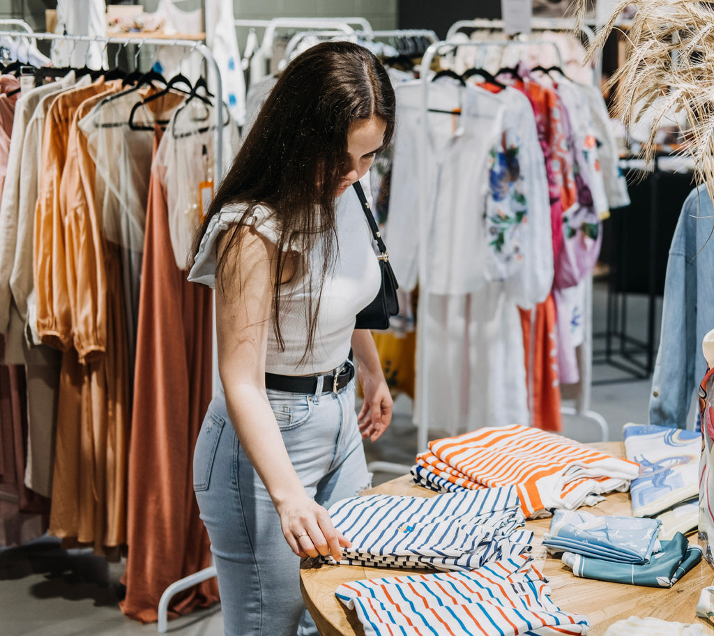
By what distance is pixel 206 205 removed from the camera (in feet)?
7.06

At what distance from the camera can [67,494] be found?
7.77 ft

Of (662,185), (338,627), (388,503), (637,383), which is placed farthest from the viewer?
(662,185)

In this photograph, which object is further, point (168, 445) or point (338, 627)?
point (168, 445)

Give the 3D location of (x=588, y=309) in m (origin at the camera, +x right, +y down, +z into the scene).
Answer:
(0.98, -0.04, 3.43)

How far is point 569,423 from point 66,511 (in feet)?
9.12

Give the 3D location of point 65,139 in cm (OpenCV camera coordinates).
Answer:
(-80, -49, 224)

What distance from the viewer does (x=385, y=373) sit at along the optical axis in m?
3.65

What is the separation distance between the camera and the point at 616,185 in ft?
11.4

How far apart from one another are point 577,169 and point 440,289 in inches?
28.4

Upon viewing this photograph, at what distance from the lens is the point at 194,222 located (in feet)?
7.54

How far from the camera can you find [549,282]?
3074 mm

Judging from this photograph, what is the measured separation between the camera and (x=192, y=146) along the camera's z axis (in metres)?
2.34

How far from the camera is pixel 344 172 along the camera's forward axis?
4.21 feet

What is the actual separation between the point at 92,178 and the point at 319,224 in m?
1.22

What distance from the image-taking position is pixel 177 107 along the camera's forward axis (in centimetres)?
234

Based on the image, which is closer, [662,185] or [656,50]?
[656,50]

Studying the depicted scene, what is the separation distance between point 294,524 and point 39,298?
133 cm

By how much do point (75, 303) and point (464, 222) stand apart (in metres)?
1.48

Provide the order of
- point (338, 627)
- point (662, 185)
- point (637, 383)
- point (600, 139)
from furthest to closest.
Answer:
point (662, 185) → point (637, 383) → point (600, 139) → point (338, 627)

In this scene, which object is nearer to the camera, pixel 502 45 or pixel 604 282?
pixel 502 45

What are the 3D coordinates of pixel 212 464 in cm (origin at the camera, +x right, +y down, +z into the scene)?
(-25, 25, 138)

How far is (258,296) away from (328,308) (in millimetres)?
151
